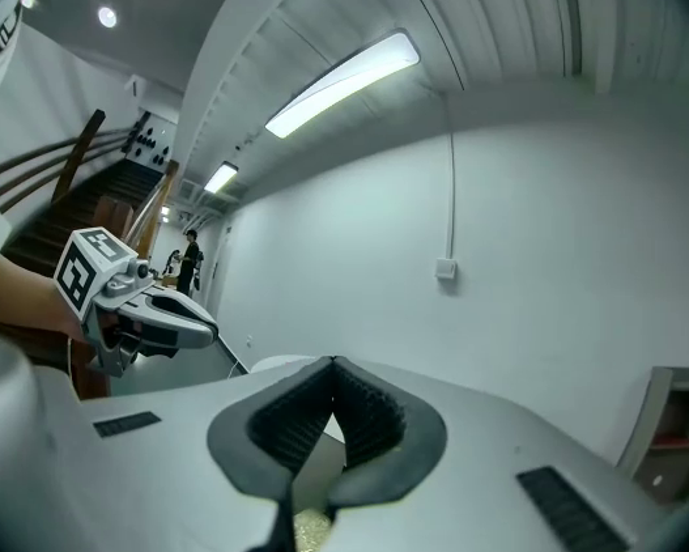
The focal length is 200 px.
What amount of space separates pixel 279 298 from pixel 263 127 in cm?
177.0

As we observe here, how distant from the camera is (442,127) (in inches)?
38.51

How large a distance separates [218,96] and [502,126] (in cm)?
226.1

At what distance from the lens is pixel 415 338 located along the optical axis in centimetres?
91.3

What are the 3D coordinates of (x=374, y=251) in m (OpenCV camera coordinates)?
(0.179, -0.142, 1.155)

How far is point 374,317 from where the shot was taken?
1.076 metres

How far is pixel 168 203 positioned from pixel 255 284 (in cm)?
407.7

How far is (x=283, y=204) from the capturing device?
6.714ft

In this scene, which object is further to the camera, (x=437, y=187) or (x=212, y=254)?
(x=212, y=254)

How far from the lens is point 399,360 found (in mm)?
940

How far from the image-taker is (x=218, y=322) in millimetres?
2705

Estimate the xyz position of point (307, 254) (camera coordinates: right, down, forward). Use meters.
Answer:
(-0.296, -0.172, 1.568)

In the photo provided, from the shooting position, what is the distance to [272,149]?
2.018 metres

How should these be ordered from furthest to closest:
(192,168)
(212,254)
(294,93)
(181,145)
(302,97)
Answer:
(212,254) > (192,168) > (181,145) > (294,93) > (302,97)

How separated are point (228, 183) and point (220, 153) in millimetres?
946

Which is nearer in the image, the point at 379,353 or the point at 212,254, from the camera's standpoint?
the point at 379,353

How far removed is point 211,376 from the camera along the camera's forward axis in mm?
1736

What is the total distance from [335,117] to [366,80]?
78.5 centimetres

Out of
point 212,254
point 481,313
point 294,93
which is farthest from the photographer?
point 212,254

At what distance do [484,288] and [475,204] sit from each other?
15.96 inches

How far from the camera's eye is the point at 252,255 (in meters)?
2.292

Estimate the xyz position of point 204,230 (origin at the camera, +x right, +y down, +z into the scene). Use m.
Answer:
(-4.188, -1.284, 5.051)

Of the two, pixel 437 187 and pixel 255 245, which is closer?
pixel 437 187
